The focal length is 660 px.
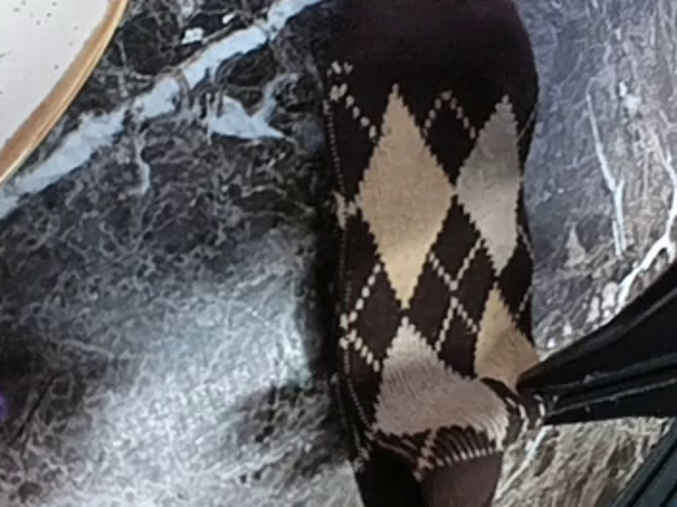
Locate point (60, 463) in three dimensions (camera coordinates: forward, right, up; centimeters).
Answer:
(12.5, -5.8, -4.4)

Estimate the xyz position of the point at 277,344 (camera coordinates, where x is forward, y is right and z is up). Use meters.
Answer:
(0.157, -0.015, -0.022)

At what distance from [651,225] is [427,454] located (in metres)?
0.190

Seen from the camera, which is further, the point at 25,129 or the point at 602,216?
the point at 602,216

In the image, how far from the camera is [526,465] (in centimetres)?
22.3

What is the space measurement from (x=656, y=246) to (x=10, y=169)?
274mm

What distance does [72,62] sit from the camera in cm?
9.8

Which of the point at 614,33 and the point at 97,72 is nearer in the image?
the point at 97,72

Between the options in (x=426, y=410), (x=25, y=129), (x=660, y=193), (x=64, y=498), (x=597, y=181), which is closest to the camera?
(x=25, y=129)

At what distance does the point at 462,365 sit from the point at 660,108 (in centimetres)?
18.3

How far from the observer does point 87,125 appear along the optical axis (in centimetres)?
12.5

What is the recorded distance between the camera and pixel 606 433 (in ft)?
0.855

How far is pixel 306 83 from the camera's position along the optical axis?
15.8 centimetres

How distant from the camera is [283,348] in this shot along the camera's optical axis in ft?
0.519

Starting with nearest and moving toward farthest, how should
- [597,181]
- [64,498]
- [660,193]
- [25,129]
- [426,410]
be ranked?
[25,129] → [64,498] → [426,410] → [597,181] → [660,193]

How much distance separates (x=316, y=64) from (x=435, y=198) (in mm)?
47

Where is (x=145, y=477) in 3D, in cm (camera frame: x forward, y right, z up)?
(13.6, -4.3, -4.9)

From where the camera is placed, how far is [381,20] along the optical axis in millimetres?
157

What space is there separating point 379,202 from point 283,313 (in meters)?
0.035

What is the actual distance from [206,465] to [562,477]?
0.509 feet

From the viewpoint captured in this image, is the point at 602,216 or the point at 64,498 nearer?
the point at 64,498

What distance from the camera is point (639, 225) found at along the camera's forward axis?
0.270 meters

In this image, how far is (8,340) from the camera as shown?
0.118m
